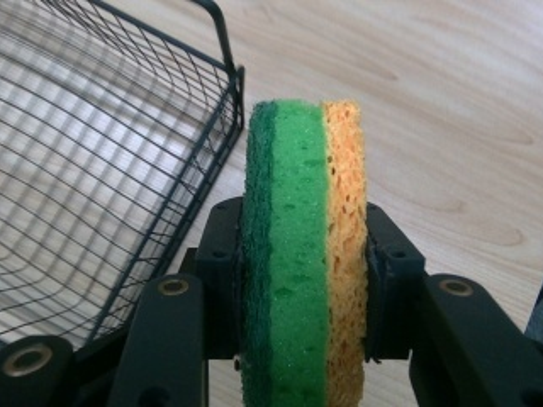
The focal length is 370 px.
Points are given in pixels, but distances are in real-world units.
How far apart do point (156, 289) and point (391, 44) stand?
0.774 feet

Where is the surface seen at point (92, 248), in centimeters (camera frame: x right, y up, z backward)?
(-10.7, -2.7, -21.6)

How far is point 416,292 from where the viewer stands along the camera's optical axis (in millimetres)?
75

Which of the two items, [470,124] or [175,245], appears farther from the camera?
[470,124]

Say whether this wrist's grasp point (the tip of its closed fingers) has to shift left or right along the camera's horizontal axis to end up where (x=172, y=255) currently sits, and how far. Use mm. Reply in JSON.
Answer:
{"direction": "left", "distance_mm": 65}

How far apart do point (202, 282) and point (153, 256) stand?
15.5 centimetres

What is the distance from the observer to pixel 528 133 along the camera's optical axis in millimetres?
242

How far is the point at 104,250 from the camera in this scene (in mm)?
217

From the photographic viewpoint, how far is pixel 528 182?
23.8 centimetres

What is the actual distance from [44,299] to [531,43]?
0.35m

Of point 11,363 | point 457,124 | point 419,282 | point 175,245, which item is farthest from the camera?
point 457,124

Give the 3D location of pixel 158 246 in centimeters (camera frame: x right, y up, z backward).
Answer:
(-6.8, -2.6, -21.9)

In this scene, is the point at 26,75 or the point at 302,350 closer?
the point at 302,350

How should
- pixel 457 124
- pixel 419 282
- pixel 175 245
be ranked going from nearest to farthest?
pixel 419 282 < pixel 175 245 < pixel 457 124

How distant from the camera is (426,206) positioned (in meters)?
0.23

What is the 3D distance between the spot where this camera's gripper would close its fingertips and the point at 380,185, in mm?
136

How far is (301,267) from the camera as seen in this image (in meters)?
0.07

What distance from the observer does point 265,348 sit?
0.07 metres

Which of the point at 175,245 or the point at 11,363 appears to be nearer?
the point at 11,363

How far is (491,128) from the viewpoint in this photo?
0.792 feet

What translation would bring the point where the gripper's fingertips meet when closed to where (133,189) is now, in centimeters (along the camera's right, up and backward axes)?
(-9.0, 1.5, -11.0)

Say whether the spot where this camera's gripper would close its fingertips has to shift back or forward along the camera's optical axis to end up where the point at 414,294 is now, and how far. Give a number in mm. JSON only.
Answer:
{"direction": "back", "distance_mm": 37}

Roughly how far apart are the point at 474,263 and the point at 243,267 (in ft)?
0.65

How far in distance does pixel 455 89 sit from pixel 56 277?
0.906 feet

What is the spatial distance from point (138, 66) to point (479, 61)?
0.22m

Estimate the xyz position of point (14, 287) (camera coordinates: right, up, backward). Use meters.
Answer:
(-0.152, -0.050, -0.212)

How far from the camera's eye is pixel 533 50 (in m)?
0.25
